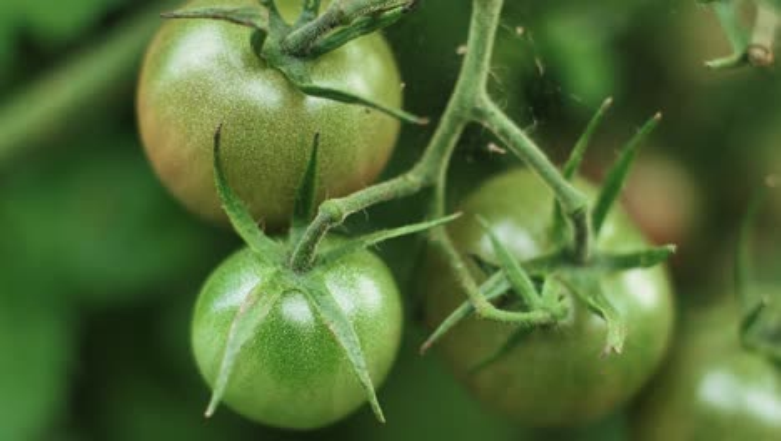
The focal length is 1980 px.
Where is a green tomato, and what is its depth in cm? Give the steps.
Location: (563, 348)
Endpoints: (463, 204), (619, 405)
Size in the image = √((619 - 463)² + (405 - 204)²) = 254 px
Physical size ≈ 4.1 cm
Distance = focal length · physical size / size in the image = 1980 · 4.1 / 254 = 32.0 cm
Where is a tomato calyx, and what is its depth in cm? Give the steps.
Location: (292, 276)
Endpoints: (222, 129), (379, 420)
Size in the image = √((379 - 222)² + (420 - 129)²) = 331 px
Physical size ≈ 4.7 cm
Distance = focal length · physical size / size in the image = 1980 · 4.7 / 331 = 28.1 cm
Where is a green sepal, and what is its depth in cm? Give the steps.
Location: (244, 331)
Endpoints: (206, 415), (274, 273)
Size in the image = √((274 - 206)² + (415 - 273)²) = 157 px
Physical size ≈ 2.2 cm
Distance = focal length · physical size / size in the image = 1980 · 2.2 / 157 = 27.7 cm
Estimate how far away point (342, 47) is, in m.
0.29
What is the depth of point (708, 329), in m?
0.35
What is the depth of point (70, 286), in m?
0.39
